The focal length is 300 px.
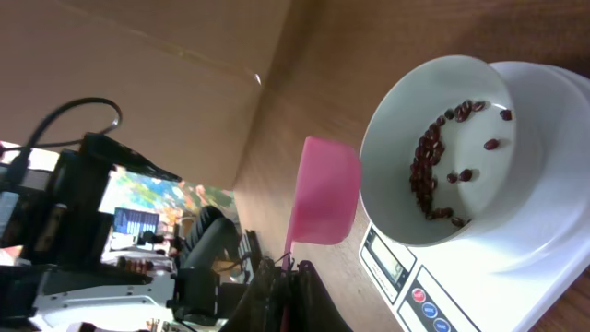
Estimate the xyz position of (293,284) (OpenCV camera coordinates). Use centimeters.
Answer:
(0.0, 3.2, 8.1)

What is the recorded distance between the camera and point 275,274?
8.2 centimetres

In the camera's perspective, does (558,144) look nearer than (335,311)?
No

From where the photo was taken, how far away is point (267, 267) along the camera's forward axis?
8.5 centimetres

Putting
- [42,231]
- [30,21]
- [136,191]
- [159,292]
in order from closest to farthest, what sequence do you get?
[42,231]
[159,292]
[30,21]
[136,191]

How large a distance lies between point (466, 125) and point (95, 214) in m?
0.33

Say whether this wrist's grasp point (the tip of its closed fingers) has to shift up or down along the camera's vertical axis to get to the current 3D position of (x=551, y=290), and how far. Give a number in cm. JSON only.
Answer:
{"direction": "down", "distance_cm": 3.4}

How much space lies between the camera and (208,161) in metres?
1.03

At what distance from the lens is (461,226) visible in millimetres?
195

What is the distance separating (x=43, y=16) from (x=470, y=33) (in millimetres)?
970

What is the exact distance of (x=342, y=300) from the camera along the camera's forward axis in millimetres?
363

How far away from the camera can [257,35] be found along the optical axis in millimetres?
915

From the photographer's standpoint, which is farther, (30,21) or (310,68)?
(30,21)

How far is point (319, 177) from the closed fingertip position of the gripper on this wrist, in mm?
39

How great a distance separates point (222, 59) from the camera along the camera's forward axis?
915 mm

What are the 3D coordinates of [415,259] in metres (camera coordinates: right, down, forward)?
(0.103, 0.079, 0.250)

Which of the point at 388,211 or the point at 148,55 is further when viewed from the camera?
the point at 148,55

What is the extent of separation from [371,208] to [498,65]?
0.429ft

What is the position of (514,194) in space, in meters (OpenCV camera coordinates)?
(0.116, 0.015, 0.154)

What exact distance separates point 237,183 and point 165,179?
747mm

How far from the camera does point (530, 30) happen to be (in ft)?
0.74

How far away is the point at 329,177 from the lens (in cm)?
11.7

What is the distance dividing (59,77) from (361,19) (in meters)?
0.83

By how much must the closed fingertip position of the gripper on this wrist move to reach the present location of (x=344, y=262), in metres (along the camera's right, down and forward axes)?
(0.065, 0.087, 0.282)

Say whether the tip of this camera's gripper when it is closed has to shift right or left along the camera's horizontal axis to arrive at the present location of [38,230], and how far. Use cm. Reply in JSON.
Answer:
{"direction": "left", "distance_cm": 21.3}

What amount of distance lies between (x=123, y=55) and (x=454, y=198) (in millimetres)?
929

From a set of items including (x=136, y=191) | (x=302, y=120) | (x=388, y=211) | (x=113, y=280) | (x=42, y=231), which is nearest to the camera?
(x=388, y=211)
